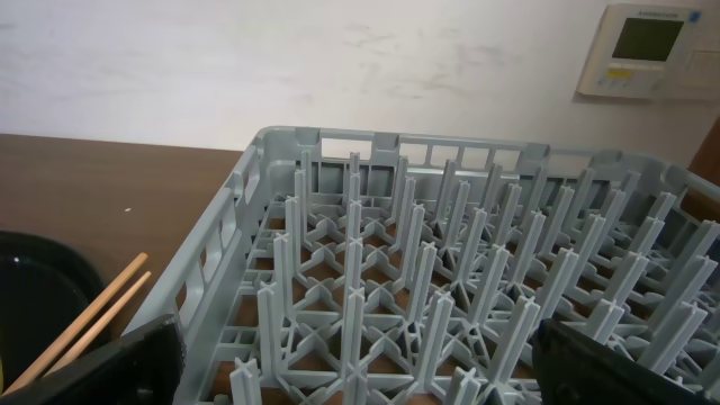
Please report the distance between the fingertips and the grey plastic lattice rack at column 333, row 327. Measure in meters. 0.204 m
